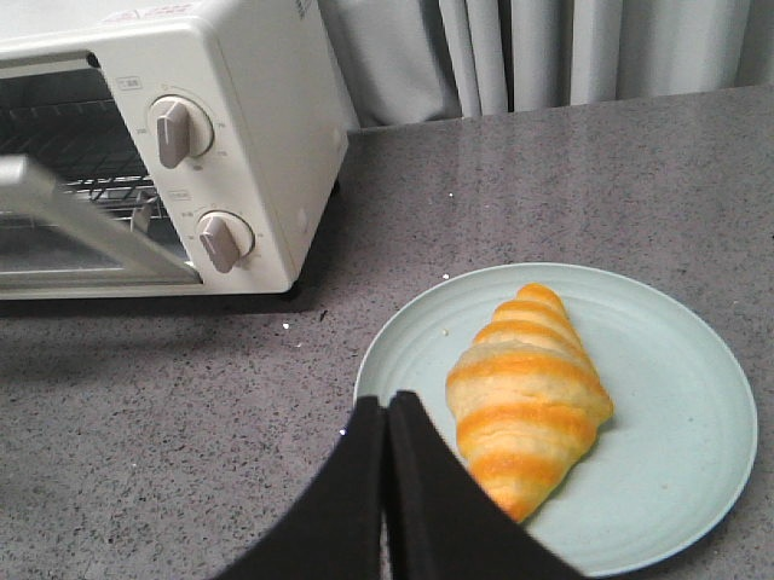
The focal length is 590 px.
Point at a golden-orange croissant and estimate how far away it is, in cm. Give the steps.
Position in the image: (527, 399)
Endpoints: (468, 348), (586, 451)
Apparent size = √((586 − 468)² + (451 − 348)²) = 157 px
True size ≈ 7.8 cm
Distance = focal length × true size ÷ apparent size = 590 × 7.8 ÷ 157 = 29.3 cm
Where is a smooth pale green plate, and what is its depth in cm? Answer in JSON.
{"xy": [668, 465], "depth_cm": 29.4}
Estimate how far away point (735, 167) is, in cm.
48.5
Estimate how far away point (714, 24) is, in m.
0.569
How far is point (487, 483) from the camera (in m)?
0.277
